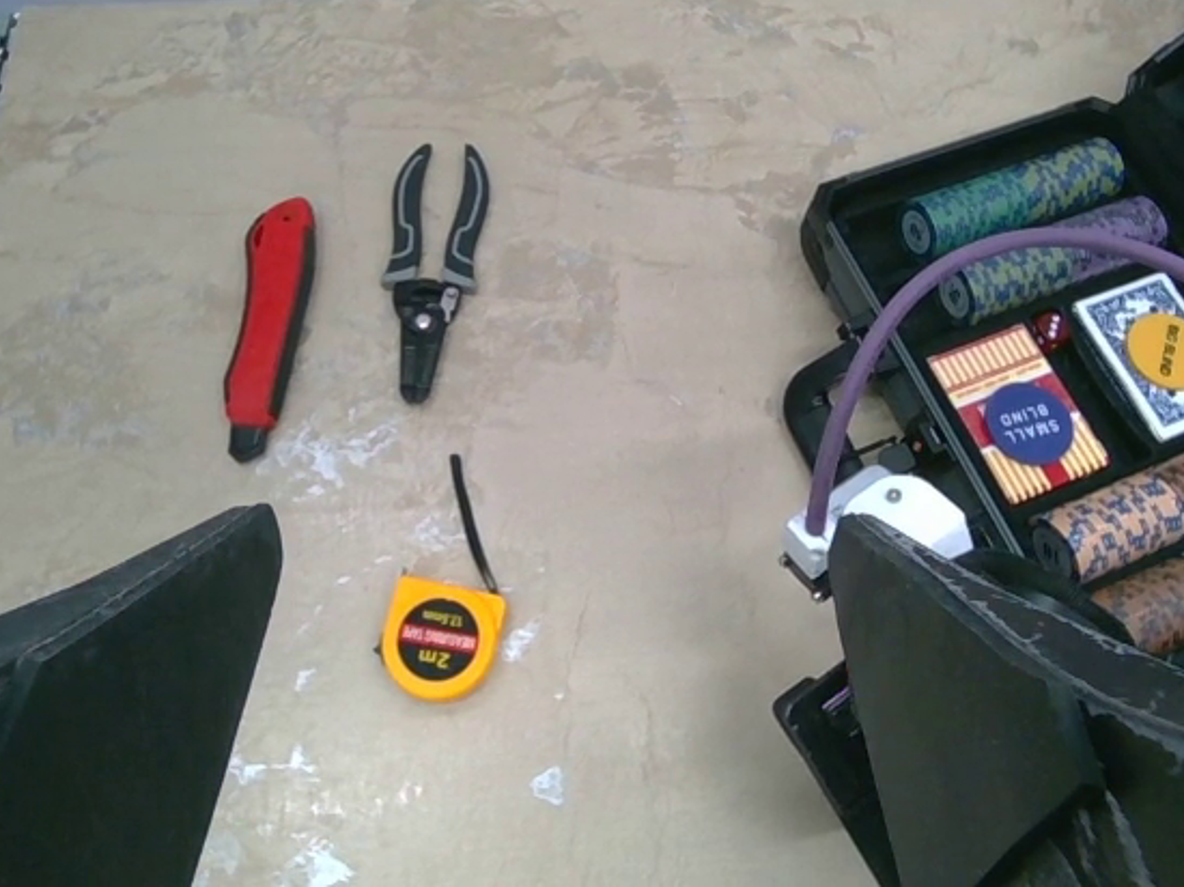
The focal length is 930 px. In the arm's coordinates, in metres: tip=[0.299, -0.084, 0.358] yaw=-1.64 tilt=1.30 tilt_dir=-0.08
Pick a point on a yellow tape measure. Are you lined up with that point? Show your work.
Yellow tape measure: at (444, 638)
Going straight down, the gripper lands at: (559, 734)
Error right in the image ≈ -0.058 m
Error up in the image ≈ 0.043 m
Image right, in the arm's axes = (cos(yaw), sin(yaw)) = (cos(-1.64), sin(-1.64)) = (-0.069, -0.998)
Image up, in the arm's axes = (-sin(yaw), cos(yaw)) = (0.998, -0.069)
Move = error right × image right + error up × image up = -0.058 × (-0.069, -0.998) + 0.043 × (0.998, -0.069) = (0.047, 0.055) m
Target = tip + move = (0.299, -0.084) + (0.047, 0.055) = (0.346, -0.029) m
Length of the move = √(0.047² + 0.055²) = 0.072 m
Lined up (within 0.02 m)? 0.072 ≥ 0.02, so no
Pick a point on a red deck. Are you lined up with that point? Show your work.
Red deck: at (976, 364)
Going straight down, the gripper lands at: (559, 734)
Error right in the image ≈ 0.230 m
Error up in the image ≈ 0.192 m
Image right, in the arm's axes = (cos(yaw), sin(yaw)) = (cos(-1.64), sin(-1.64)) = (-0.069, -0.998)
Image up, in the arm's axes = (-sin(yaw), cos(yaw)) = (0.998, -0.069)
Move = error right × image right + error up × image up = 0.230 × (-0.069, -0.998) + 0.192 × (0.998, -0.069) = (0.176, -0.243) m
Target = tip + move = (0.299, -0.084) + (0.176, -0.243) = (0.475, -0.327) m
Length of the move = √(0.176² + (-0.243)²) = 0.300 m
Lined up (within 0.02 m)? 0.300 ≥ 0.02, so no
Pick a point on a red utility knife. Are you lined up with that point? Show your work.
Red utility knife: at (268, 315)
Going straight down, the gripper lands at: (559, 734)
Error right in the image ≈ -0.170 m
Error up in the image ≈ 0.221 m
Image right, in the arm's axes = (cos(yaw), sin(yaw)) = (cos(-1.64), sin(-1.64)) = (-0.069, -0.998)
Image up, in the arm's axes = (-sin(yaw), cos(yaw)) = (0.998, -0.069)
Move = error right × image right + error up × image up = -0.170 × (-0.069, -0.998) + 0.221 × (0.998, -0.069) = (0.232, 0.154) m
Target = tip + move = (0.299, -0.084) + (0.232, 0.154) = (0.531, 0.070) m
Length of the move = √(0.232² + 0.154²) = 0.278 m
Lined up (within 0.02 m)? 0.278 ≥ 0.02, so no
